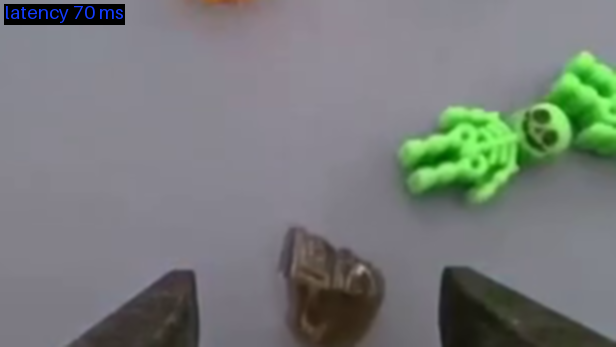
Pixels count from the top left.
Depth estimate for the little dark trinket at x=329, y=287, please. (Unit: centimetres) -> 12.7cm
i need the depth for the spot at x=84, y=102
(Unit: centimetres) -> 14.2cm
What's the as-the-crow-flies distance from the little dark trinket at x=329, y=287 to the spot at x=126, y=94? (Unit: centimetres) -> 6.1cm
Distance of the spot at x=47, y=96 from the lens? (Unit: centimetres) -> 14.1cm
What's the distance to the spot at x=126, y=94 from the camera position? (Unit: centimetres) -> 14.3cm
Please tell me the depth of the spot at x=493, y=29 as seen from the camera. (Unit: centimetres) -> 15.4cm
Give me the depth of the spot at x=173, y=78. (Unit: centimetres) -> 14.5cm
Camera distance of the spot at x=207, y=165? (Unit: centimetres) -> 14.0cm
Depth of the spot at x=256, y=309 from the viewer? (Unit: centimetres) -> 13.3cm
